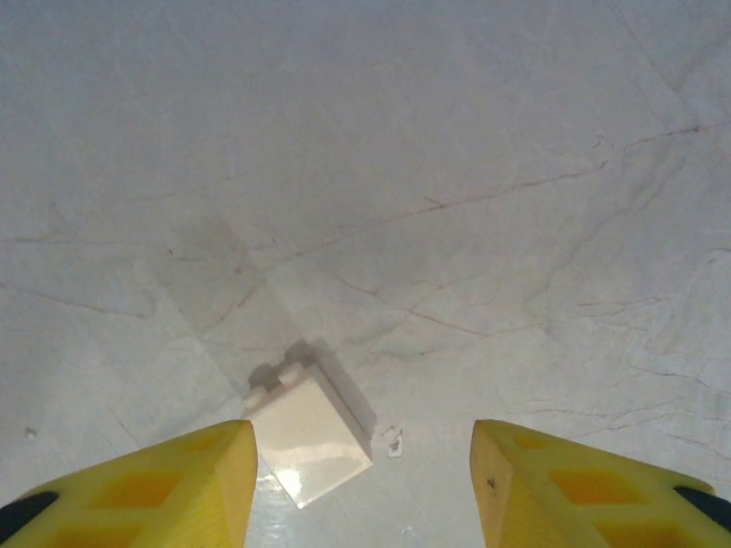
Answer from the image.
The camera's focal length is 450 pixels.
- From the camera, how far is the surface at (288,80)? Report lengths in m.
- 0.154 meters.
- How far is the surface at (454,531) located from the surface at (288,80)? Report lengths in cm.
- 18.2 centimeters.
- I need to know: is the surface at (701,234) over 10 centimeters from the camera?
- Yes.
